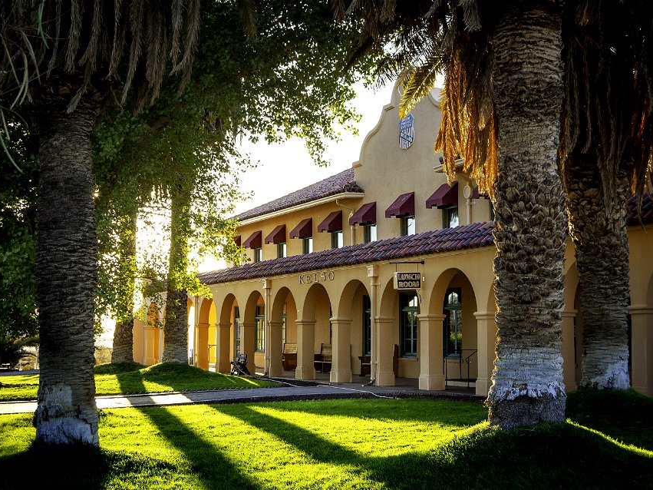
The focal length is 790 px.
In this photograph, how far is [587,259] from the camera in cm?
1264

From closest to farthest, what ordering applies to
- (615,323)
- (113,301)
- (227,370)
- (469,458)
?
1. (469,458)
2. (615,323)
3. (113,301)
4. (227,370)

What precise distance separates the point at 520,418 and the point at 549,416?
32 cm

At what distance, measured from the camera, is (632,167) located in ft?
43.0

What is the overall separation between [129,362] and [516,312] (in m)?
23.3

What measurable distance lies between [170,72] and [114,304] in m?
5.23

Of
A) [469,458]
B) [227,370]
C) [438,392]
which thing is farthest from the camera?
[227,370]

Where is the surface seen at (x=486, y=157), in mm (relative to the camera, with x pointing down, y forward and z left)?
(-1472, 13411, -2697)

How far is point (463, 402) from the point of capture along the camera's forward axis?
16.4 meters

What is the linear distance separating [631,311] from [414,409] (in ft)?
15.6

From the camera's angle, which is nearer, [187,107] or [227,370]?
[187,107]

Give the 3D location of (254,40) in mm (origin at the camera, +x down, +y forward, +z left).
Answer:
(-2902, 11192, 1024)

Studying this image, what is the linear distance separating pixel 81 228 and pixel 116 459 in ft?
9.31

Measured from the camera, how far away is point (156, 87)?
1046cm

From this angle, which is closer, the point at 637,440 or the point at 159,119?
the point at 637,440

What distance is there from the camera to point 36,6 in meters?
9.50

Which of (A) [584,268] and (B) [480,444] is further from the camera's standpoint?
(A) [584,268]

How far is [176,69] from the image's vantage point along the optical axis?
10.2m

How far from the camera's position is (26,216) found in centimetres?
1227

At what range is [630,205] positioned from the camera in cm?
1568

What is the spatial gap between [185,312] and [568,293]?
513 inches

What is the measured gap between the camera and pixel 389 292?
2246cm

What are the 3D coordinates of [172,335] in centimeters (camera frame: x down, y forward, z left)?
(293, 2554, 501)
